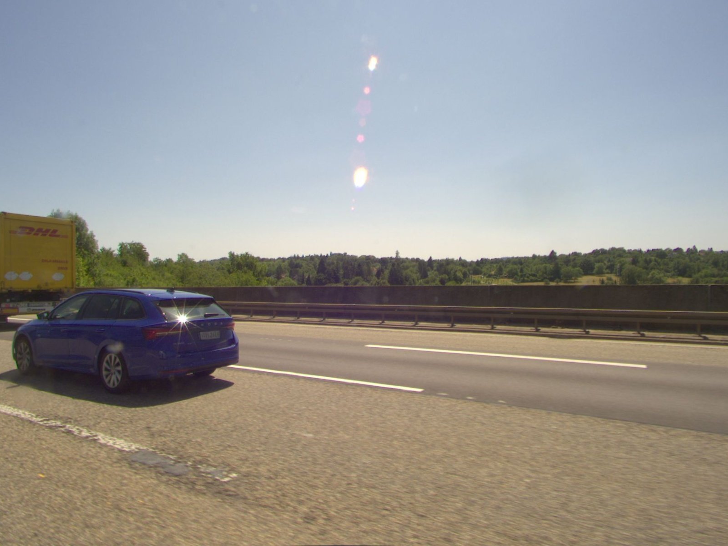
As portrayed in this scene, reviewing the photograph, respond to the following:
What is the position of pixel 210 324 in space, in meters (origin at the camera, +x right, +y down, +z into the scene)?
(-2.16, 0.70, 6.15)

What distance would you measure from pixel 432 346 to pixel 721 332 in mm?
8124

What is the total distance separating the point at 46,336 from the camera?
23.2 feet

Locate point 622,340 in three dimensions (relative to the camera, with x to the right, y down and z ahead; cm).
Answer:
(689, 173, 1233)

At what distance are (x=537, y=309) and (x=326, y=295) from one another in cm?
865

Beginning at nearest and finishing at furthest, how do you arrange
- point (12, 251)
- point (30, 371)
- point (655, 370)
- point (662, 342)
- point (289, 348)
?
point (30, 371) → point (655, 370) → point (289, 348) → point (662, 342) → point (12, 251)

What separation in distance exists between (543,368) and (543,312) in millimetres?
5869

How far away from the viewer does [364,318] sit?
1818 centimetres

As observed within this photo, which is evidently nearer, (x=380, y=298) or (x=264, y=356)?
(x=264, y=356)

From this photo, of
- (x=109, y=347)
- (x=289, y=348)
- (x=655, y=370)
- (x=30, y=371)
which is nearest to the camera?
(x=109, y=347)

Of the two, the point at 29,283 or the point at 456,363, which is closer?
the point at 456,363

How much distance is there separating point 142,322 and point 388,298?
1234 centimetres

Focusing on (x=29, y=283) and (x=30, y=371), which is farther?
(x=29, y=283)

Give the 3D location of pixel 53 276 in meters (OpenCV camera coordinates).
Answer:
(-11.86, 0.14, 16.41)

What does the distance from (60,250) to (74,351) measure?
41.5ft

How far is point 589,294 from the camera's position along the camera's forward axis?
14.3 metres

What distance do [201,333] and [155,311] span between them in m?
0.72

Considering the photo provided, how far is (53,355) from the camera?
22.6 ft

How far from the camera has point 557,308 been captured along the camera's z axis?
14.8m

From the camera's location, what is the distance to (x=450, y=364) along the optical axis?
28.7ft

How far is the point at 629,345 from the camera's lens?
1176cm

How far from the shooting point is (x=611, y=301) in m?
14.0

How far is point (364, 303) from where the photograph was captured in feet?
59.7
